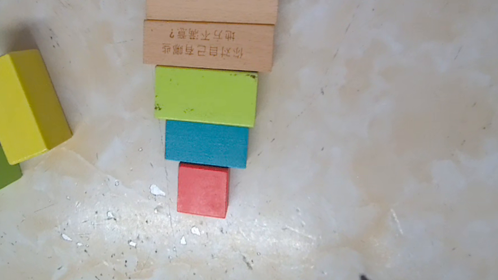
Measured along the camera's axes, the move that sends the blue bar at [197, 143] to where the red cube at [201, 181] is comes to 0.2cm to the right, 2.1cm down and 0.2cm forward.
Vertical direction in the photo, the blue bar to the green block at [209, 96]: up.
